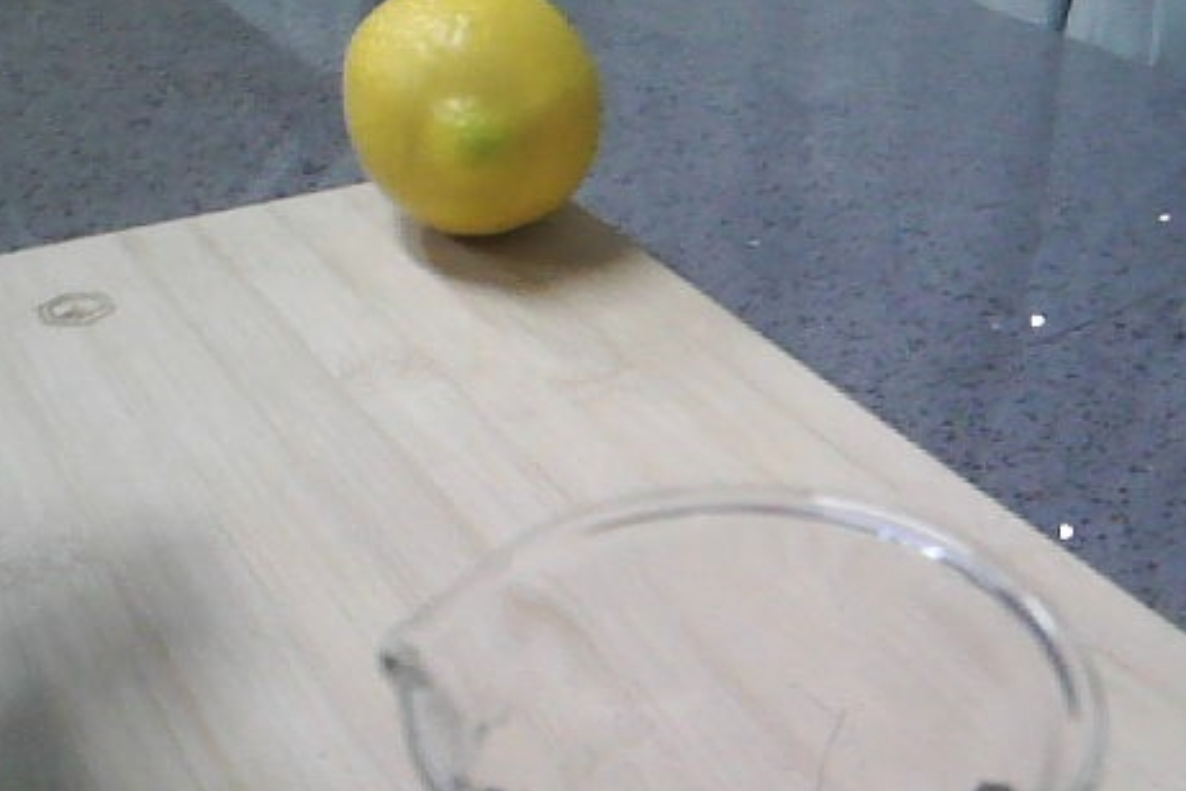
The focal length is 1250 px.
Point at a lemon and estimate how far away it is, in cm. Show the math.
Location: (471, 83)
Edge pixels: (345, 102), (599, 102)
Size in pixels = 599 - 345 = 254 px
Physical size ≈ 6.1 cm
Distance = focal length × physical size / size in pixels = 1250 × 6.1 / 254 = 30.0 cm
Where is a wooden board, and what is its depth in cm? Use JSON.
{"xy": [204, 473], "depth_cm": 25.5}
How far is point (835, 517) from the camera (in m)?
0.13
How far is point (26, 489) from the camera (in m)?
0.25
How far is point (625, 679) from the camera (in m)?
0.11
